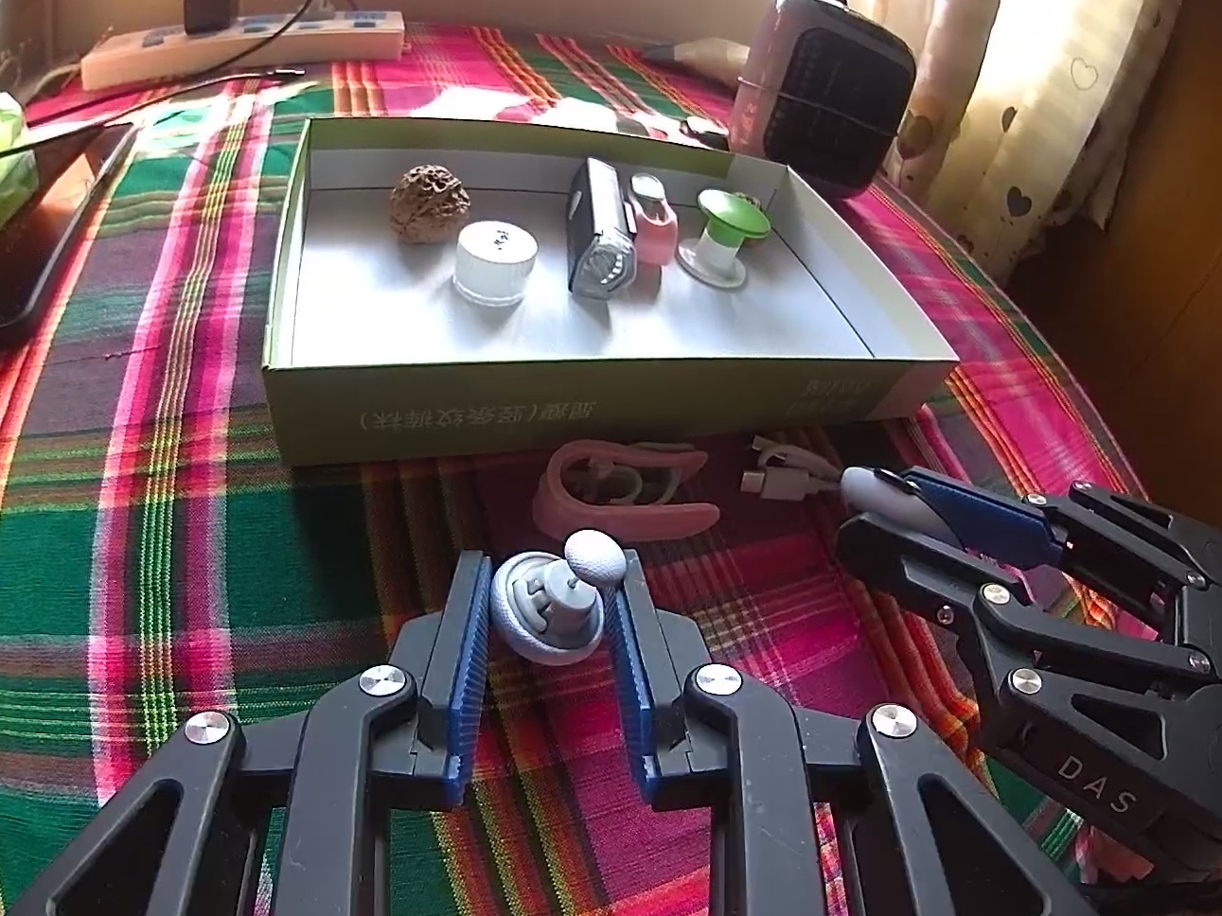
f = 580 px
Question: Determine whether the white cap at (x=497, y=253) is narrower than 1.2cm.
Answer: no

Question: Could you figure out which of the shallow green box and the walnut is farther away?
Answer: walnut

